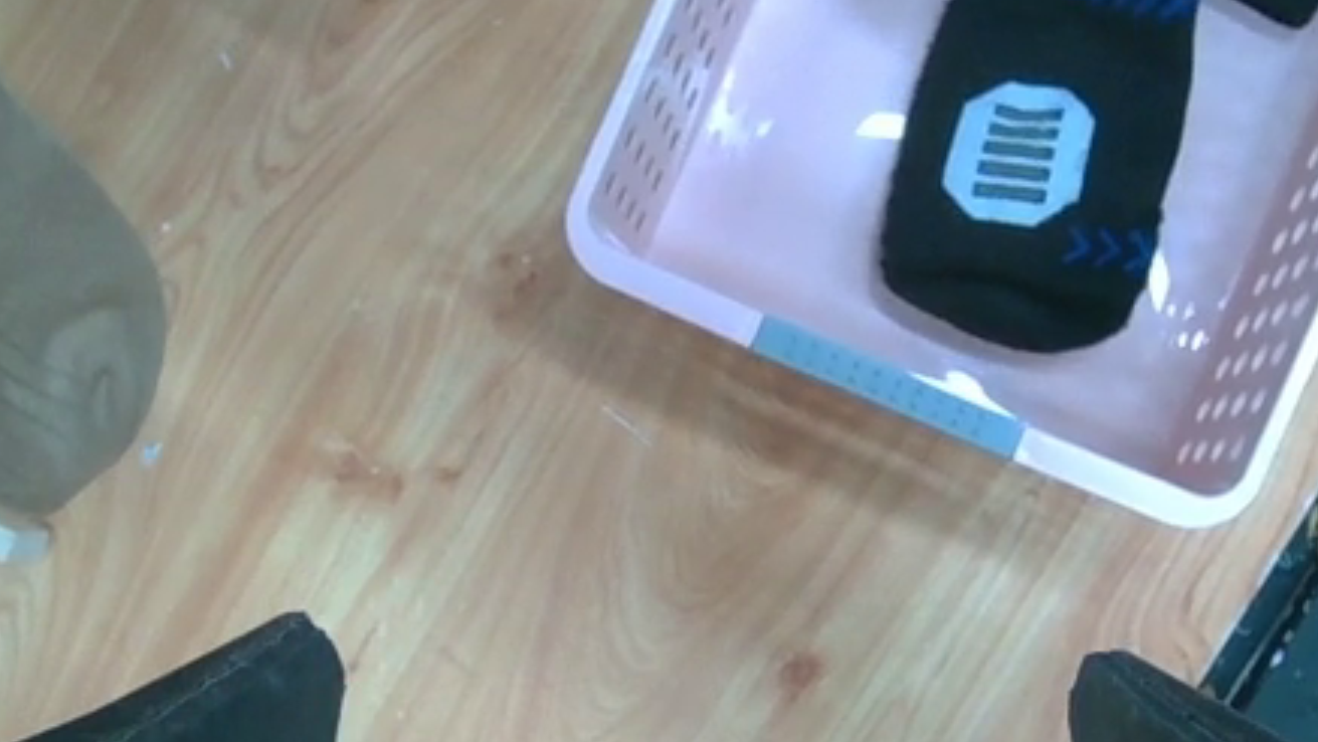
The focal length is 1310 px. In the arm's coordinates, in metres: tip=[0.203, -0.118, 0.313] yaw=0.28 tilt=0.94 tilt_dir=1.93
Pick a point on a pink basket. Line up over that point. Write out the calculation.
Pink basket: at (734, 182)
Going straight down, the gripper lands at: (801, 601)
Gap right in the picture ≈ -0.024 m
Gap up in the picture ≈ 0.144 m
Picture right, in the arm's axes = (cos(yaw), sin(yaw)) = (cos(0.28), sin(0.28)) = (0.961, 0.276)
Picture up, in the arm's axes = (-sin(yaw), cos(yaw)) = (-0.276, 0.961)
Move = gap right × picture right + gap up × picture up = -0.024 × (0.961, 0.276) + 0.144 × (-0.276, 0.961) = (-0.063, 0.132) m
New position = tip + move = (0.203, -0.118) + (-0.063, 0.132) = (0.140, 0.014) m
Distance to move = √((-0.063)² + 0.132²) = 0.146 m
Lined up before moving (within 0.02 m)? 0.146 ≥ 0.02, so no
